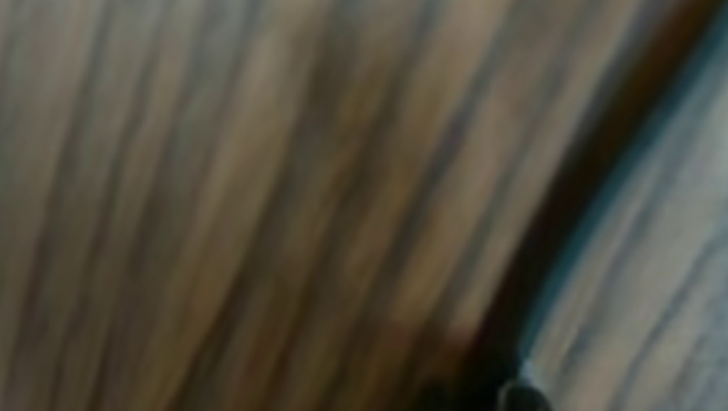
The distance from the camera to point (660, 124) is 3in.
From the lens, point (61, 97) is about 4in away.
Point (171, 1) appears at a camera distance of 4in.
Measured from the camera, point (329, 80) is 4in away.
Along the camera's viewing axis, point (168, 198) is 4in out.
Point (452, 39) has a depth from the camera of 4in.
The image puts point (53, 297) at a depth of 4in.
